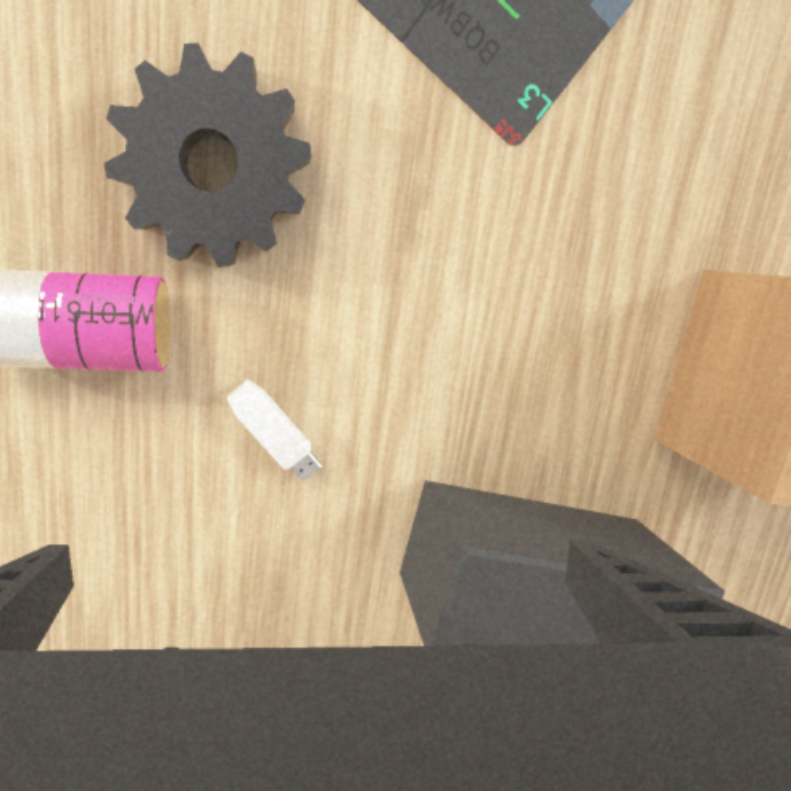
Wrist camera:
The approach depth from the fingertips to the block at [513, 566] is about 3 centimetres.
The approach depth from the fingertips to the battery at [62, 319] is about 5 centimetres.
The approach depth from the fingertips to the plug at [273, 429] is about 7 centimetres.
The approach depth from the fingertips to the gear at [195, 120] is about 7 centimetres.
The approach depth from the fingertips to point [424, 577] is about 6 centimetres.
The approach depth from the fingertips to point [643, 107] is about 9 centimetres.
